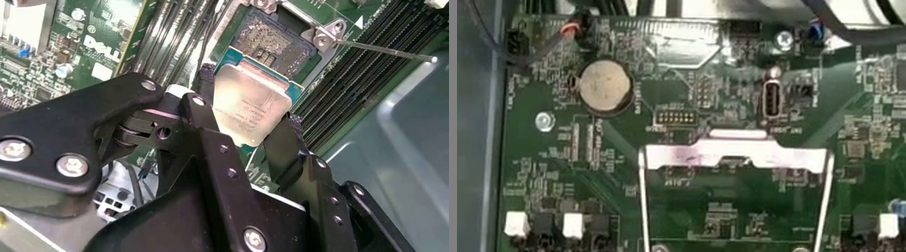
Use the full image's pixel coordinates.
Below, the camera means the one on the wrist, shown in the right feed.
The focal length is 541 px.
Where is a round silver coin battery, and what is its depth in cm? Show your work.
Location: (602, 83)
Edges: (584, 67), (626, 107)
Size in the image = sqrt((626 - 584)^2 + (107 - 67)^2) = 58 px
True size: about 2.3 cm
Distance = focal length * true size / size in the image = 541 * 2.3 / 58 = 21.5 cm
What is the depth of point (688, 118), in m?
0.21
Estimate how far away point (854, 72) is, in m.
0.22
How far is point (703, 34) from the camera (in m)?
0.22
